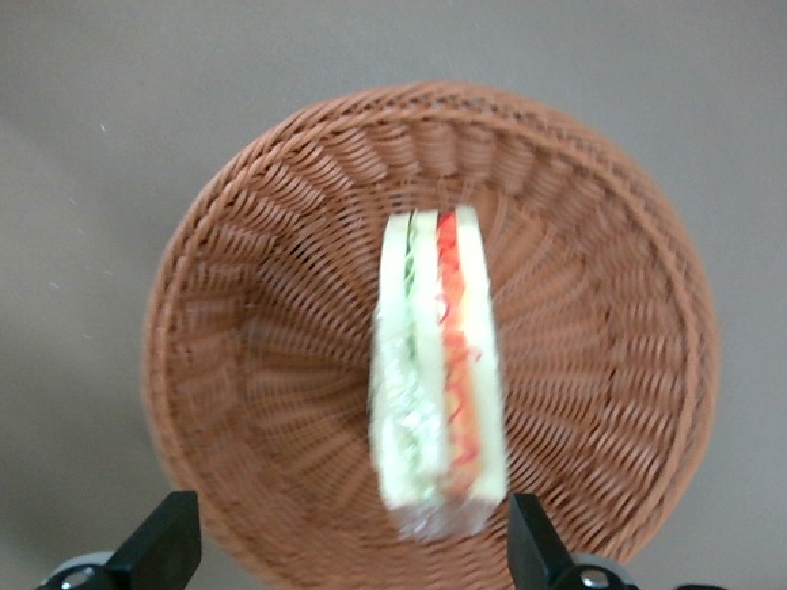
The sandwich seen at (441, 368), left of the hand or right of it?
right

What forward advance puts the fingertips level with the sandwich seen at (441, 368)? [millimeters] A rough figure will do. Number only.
62

